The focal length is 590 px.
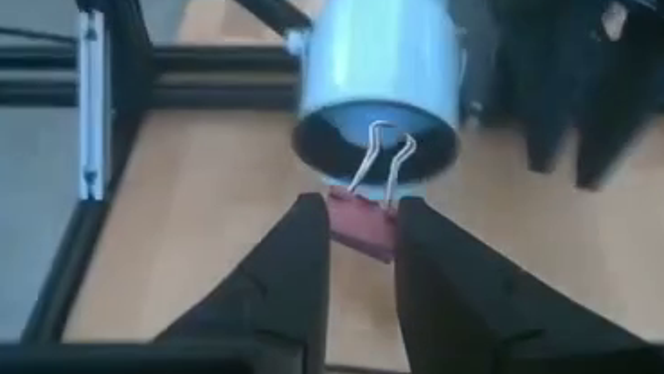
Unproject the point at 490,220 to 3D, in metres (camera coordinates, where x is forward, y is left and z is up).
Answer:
(0.454, -0.121, -0.024)

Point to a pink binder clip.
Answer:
[366,213]

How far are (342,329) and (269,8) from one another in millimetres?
248

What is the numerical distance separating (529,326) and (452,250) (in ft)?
0.066

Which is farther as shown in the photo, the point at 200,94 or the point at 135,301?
the point at 200,94

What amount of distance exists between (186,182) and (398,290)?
0.410 m

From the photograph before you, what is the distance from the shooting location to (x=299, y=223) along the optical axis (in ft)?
0.297

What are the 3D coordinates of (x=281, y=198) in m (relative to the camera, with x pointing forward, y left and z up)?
(0.471, 0.041, -0.009)

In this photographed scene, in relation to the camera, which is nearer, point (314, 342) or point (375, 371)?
point (314, 342)

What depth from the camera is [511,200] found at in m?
0.465

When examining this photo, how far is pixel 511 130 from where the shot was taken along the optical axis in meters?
0.513

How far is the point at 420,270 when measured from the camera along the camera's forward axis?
0.086 m

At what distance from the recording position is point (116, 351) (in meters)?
0.036

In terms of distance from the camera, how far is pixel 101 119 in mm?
471

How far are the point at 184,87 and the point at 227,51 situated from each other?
5.7 centimetres

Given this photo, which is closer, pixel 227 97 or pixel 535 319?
pixel 535 319

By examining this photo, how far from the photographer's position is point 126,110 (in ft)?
1.729

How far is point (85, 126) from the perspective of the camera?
46.8cm
